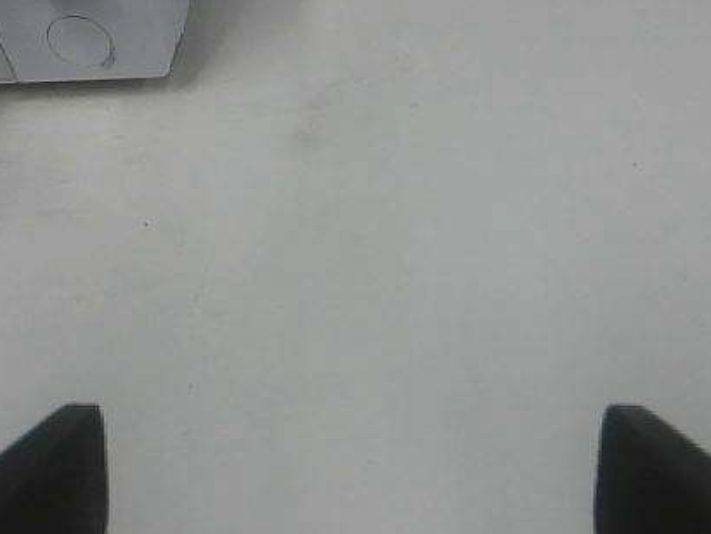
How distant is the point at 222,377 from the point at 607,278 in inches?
7.55

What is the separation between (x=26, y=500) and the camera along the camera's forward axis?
0.09 meters

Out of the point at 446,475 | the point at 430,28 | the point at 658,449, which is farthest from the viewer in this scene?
the point at 430,28

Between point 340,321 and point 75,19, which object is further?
point 75,19

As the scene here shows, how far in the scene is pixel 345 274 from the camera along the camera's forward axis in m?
0.43

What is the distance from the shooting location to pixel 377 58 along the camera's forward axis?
0.54 meters

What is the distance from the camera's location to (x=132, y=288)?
438mm

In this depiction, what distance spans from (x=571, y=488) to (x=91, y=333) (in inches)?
9.18

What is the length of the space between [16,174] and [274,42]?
17.9 cm

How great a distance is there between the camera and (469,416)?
0.38m

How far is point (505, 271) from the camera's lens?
0.43m

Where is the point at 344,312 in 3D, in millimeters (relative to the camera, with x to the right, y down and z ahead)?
(-5, 22, 422)

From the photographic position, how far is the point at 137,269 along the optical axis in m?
0.45

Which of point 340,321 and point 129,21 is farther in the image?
point 129,21

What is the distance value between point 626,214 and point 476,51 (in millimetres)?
154

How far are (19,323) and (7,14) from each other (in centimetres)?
17.6

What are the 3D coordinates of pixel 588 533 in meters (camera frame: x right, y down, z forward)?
(0.092, 0.105, 0.349)

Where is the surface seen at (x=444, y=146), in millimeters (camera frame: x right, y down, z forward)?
(51, -68, 489)

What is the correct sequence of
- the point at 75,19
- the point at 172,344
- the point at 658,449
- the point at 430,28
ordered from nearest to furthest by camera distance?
the point at 658,449
the point at 172,344
the point at 75,19
the point at 430,28

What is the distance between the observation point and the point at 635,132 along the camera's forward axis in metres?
0.49

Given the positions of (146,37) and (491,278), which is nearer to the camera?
(491,278)

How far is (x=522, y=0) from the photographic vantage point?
0.57 m

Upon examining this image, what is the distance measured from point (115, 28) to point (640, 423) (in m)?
0.44
